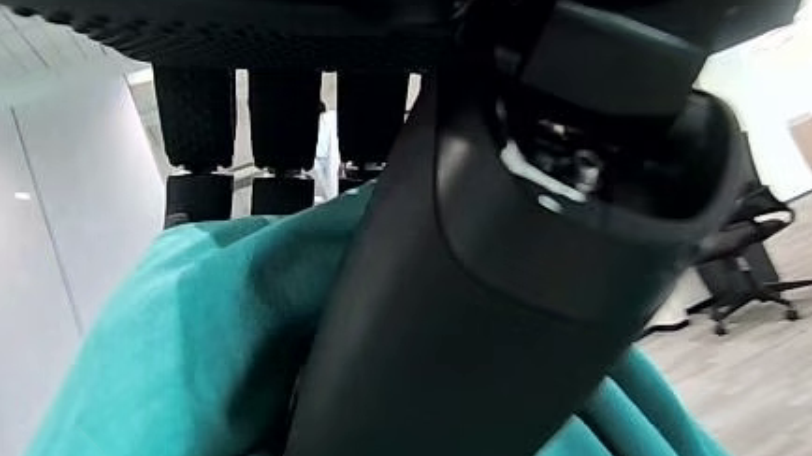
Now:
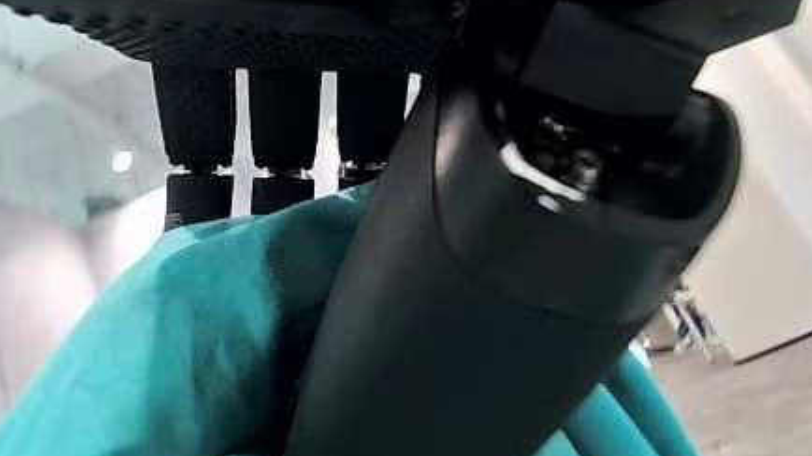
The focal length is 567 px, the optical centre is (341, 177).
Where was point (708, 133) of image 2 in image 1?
on the gripper
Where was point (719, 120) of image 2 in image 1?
on the gripper
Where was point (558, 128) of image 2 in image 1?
on the gripper
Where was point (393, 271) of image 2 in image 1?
on the gripper
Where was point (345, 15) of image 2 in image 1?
on the gripper
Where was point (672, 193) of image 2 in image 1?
on the gripper
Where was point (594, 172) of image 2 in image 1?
on the gripper
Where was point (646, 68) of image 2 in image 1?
on the gripper
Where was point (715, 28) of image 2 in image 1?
on the gripper
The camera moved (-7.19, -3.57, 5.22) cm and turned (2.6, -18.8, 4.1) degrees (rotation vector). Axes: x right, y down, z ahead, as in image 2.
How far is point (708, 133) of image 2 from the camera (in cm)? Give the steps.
Same point in image 1: it moves with the camera, so can't triangulate
Depth ≈ 6.0 cm
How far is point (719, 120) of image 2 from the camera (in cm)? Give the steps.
Same point in image 1: it moves with the camera, so can't triangulate
Depth ≈ 6.1 cm
